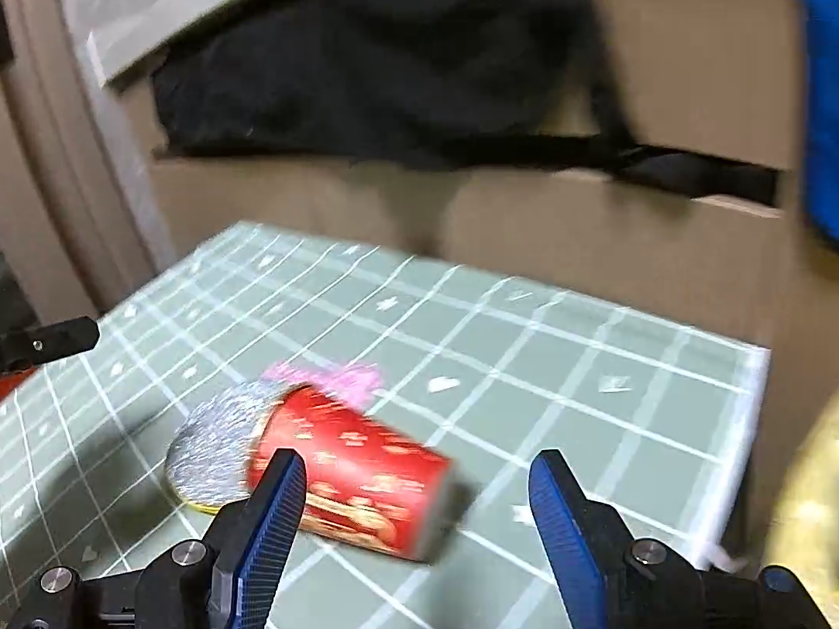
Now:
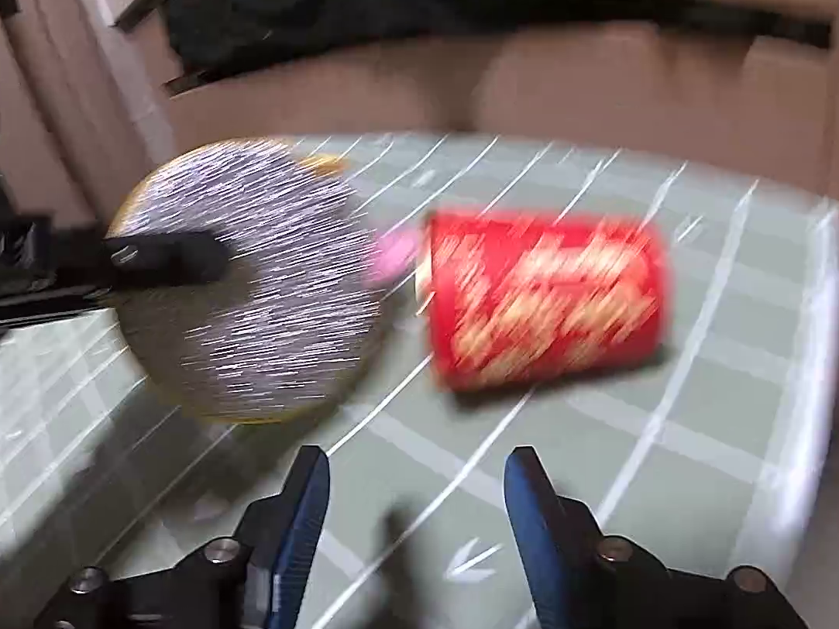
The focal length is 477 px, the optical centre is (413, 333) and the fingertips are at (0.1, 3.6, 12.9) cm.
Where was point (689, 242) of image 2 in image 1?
[618, 380]
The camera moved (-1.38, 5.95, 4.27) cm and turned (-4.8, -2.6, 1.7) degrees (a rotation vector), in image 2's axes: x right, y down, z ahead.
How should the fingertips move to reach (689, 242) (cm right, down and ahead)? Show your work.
Match in image 1: (618, 380)
Lens distortion: too large to triangulate
Depth by eye ≈ 21.2 cm
Right of the camera ≈ 14.1 cm
Down from the camera ≈ -4.7 cm
From the fingertips = (right, down, depth) − fingertips = (14.1, -4.7, 21.2) − (0.1, 3.6, 12.9) = (14.0, -8.3, 8.3) cm
Between the fingers? no
